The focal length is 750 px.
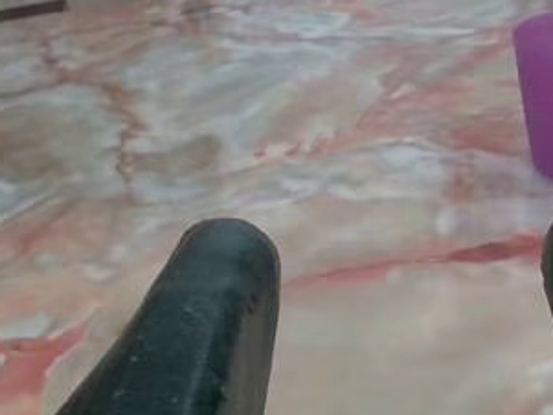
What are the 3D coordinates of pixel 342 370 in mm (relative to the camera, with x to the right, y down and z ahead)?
(28, 68, 310)

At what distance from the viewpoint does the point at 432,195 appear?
1.384 ft

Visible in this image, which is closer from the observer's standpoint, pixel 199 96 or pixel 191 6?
pixel 199 96

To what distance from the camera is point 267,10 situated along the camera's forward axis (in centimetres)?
87.0

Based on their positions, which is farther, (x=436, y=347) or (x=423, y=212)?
(x=423, y=212)

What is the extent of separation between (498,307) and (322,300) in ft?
0.27

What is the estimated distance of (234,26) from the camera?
2.751 feet

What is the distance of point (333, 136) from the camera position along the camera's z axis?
1.704ft

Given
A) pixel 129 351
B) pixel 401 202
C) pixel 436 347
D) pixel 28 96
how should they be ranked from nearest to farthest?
pixel 129 351, pixel 436 347, pixel 401 202, pixel 28 96

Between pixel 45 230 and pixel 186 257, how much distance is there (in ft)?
1.33

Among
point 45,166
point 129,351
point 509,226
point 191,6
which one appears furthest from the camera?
point 191,6

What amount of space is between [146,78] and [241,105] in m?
0.15

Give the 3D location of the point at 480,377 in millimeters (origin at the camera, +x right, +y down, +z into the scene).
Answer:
(82, 68, 289)

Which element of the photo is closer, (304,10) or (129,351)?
(129,351)

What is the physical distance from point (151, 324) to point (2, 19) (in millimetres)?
1206

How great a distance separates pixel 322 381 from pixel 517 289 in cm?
10.1

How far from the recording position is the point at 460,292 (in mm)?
338

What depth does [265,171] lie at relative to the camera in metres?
0.49

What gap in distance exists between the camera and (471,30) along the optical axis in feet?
2.23

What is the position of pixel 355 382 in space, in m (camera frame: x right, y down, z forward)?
(0.033, 0.072, 0.302)

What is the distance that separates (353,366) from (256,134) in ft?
0.89

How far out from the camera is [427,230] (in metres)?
0.39

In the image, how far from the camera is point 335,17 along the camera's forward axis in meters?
0.80
